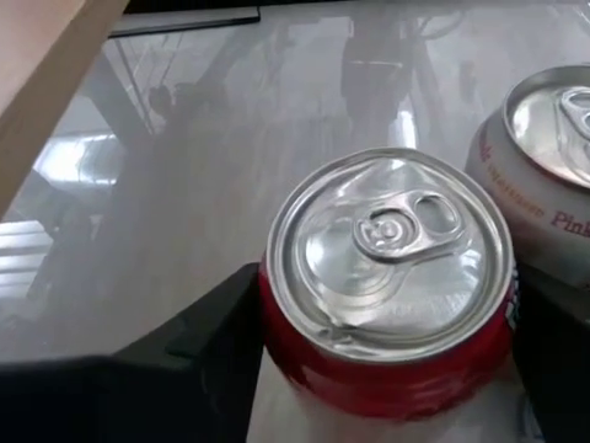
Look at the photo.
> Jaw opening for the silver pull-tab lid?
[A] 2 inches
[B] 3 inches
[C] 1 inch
A
